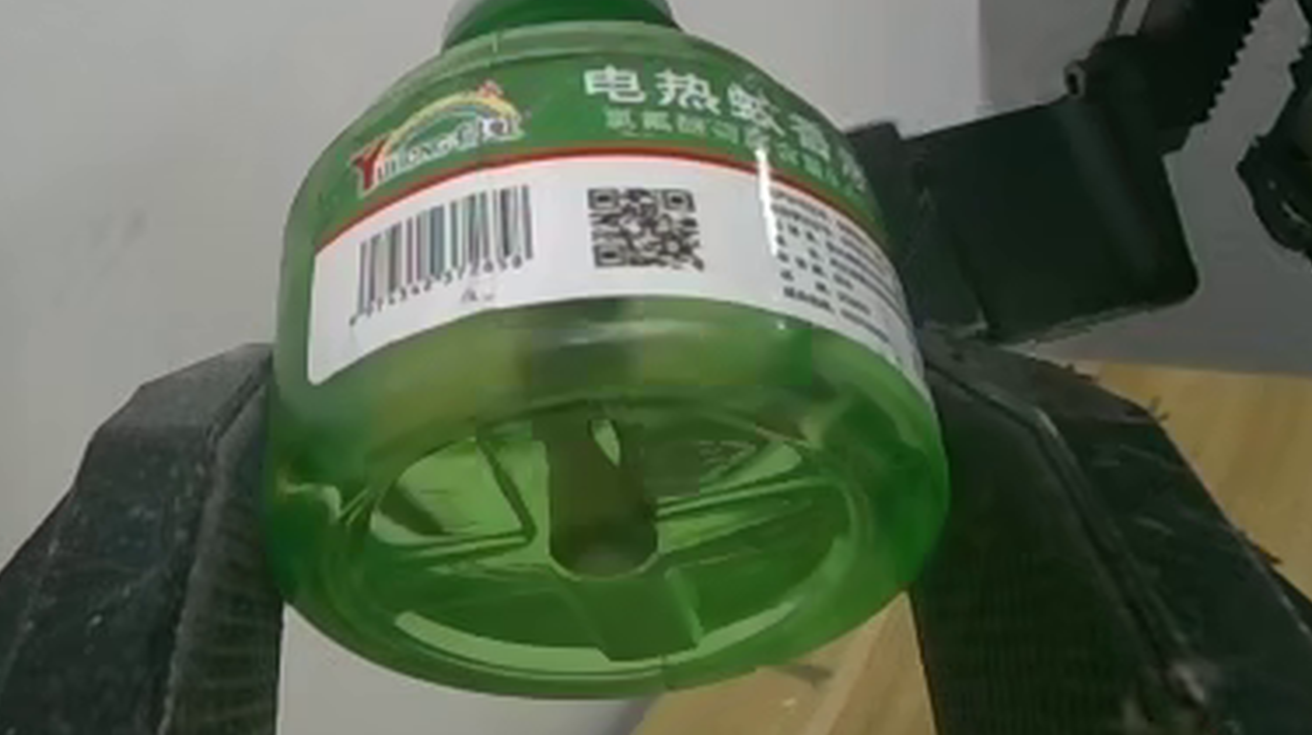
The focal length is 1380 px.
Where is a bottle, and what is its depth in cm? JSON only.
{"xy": [603, 446], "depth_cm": 7.7}
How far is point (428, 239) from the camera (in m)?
0.078
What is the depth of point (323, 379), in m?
0.080
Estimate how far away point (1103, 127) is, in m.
0.135
